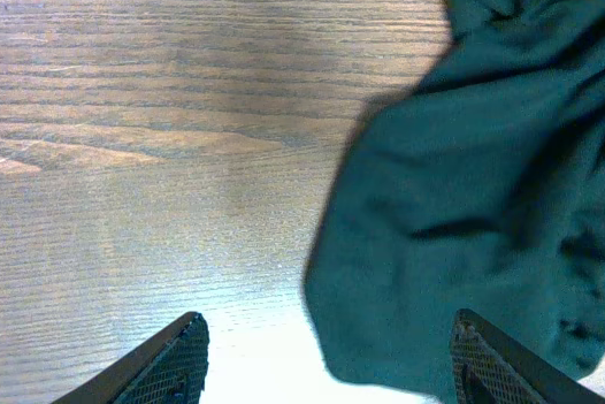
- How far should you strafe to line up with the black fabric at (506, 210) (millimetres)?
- 142 millimetres right
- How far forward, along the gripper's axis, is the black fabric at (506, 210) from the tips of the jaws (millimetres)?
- approximately 182 millimetres
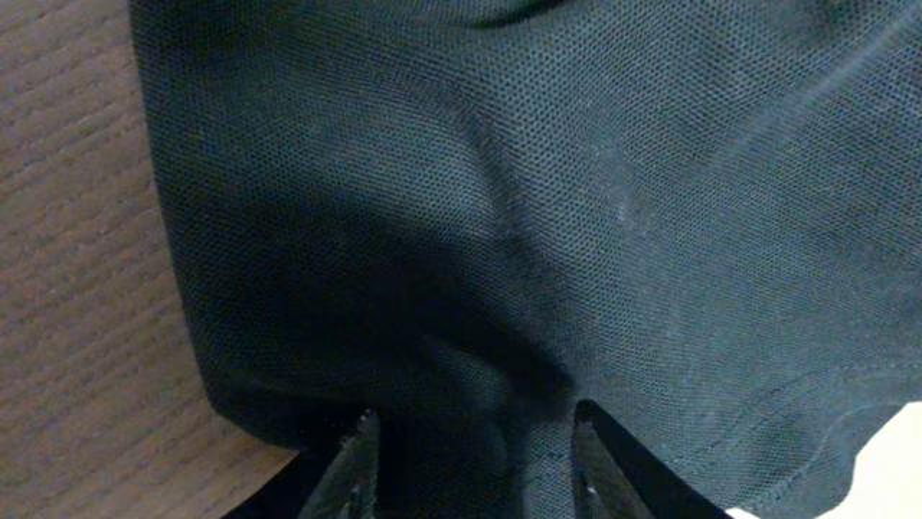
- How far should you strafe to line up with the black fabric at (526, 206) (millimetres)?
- 12 millimetres right
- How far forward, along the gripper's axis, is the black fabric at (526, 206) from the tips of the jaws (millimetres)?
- approximately 8 millimetres
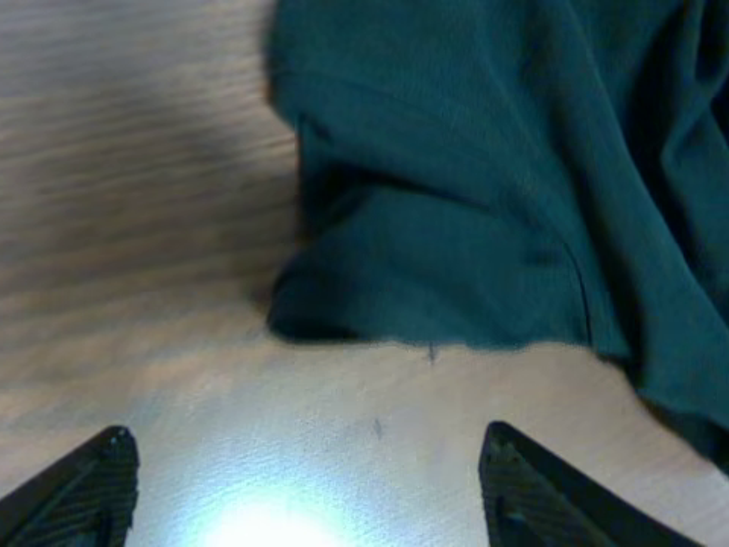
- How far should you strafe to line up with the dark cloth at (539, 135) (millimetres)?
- 99 millimetres right
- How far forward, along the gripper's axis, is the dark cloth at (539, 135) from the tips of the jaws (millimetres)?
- approximately 135 millimetres
